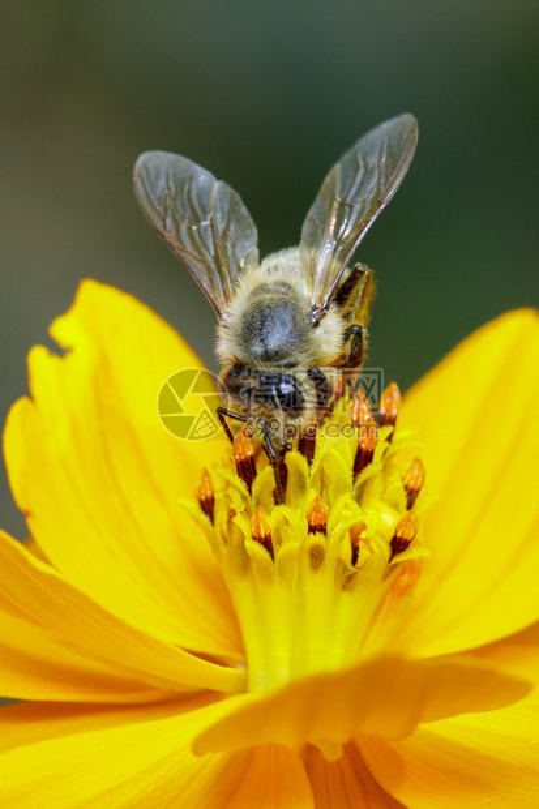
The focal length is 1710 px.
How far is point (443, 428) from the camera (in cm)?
6.6
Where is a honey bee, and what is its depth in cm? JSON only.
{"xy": [289, 286], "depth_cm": 6.1}
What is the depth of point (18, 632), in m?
0.053
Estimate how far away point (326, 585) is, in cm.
5.6
